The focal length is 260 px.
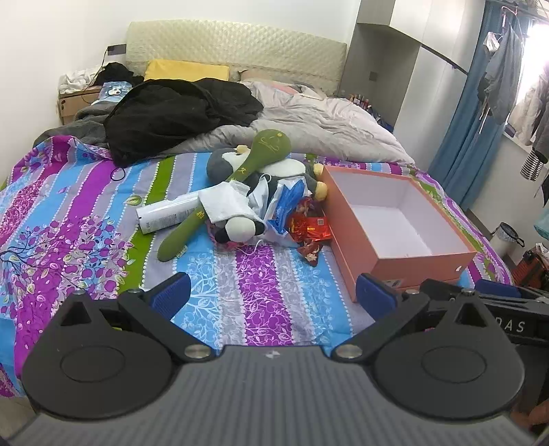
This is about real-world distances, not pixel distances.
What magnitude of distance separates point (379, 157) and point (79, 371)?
1121mm

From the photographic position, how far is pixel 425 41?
4.653 feet

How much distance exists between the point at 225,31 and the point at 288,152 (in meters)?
1.612

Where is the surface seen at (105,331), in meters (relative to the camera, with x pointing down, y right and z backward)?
(0.035, -0.050, -0.059)

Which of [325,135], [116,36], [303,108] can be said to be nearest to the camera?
[325,135]

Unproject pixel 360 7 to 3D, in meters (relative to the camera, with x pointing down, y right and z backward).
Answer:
(-1.786, 0.737, -1.560)

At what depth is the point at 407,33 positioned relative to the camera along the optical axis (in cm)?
137.4

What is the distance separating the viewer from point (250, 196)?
0.577m

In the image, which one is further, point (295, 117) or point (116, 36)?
point (116, 36)

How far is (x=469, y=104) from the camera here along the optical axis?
1758 mm

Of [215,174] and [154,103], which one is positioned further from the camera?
[154,103]

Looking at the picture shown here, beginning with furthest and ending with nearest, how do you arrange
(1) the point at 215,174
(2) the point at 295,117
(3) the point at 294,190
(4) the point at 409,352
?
1. (2) the point at 295,117
2. (1) the point at 215,174
3. (3) the point at 294,190
4. (4) the point at 409,352

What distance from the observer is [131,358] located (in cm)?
5.1

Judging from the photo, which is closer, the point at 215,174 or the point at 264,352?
the point at 264,352

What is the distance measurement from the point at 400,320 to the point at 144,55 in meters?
2.196

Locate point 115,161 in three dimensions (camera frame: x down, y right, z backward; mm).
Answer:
(-166, -487, -669)

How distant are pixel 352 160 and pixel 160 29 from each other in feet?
5.777

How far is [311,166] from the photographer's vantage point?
70.6 cm

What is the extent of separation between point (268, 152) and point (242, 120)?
0.293 metres

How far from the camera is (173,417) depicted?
0.118 feet

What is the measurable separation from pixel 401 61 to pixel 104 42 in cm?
249.9

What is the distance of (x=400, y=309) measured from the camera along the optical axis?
0.080 m

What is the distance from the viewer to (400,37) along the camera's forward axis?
153.1 cm
